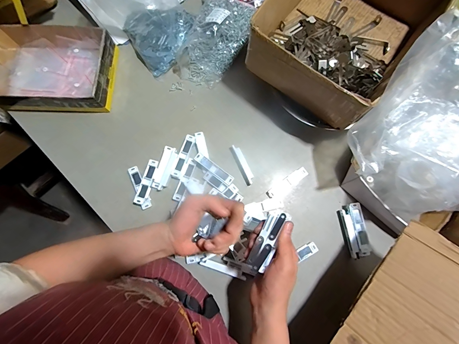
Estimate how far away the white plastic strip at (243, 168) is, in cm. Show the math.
Edge pixels: (233, 145), (251, 184)
Real size: about 9.7 cm
Apparent size = sqrt((251 - 233)^2 + (184 - 145)^2) = 43 px
Focal length: about 250 px
Distance from the camera = focal length * real size / apparent size = 250 * 9.7 / 43 = 56.4 cm
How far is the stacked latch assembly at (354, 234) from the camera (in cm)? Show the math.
Edge pixels: (347, 205), (361, 257)
Real size: about 11.2 cm
Apparent size = sqrt((361 - 347)^2 + (257 - 205)^2) = 54 px
Distance from the camera = focal length * real size / apparent size = 250 * 11.2 / 54 = 51.9 cm
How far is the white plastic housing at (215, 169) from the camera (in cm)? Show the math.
Edge pixels: (195, 156), (231, 183)
Real size: about 9.8 cm
Apparent size = sqrt((231 - 195)^2 + (183 - 156)^2) = 45 px
Distance from the camera = focal length * real size / apparent size = 250 * 9.8 / 45 = 54.4 cm
